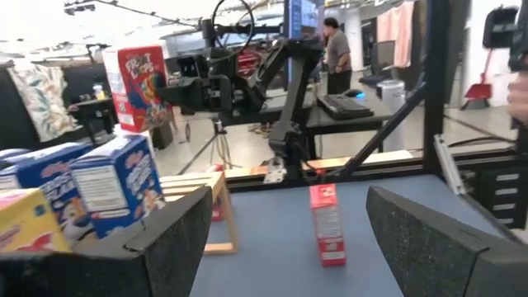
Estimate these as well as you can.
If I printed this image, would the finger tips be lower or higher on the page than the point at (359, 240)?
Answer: higher
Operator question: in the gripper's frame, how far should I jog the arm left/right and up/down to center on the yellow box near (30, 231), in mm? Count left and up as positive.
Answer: [165, -53]
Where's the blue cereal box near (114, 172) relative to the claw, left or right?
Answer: left
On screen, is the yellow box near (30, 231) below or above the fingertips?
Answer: below
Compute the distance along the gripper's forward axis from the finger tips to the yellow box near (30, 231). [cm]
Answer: 4.8
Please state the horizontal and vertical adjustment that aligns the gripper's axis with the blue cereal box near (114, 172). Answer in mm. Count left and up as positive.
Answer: [141, -40]
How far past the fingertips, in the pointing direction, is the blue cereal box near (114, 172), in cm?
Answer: 11.1
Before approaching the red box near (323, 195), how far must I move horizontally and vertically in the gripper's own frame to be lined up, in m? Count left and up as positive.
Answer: [-0.083, -0.161]
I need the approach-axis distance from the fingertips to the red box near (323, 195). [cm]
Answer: 28.9
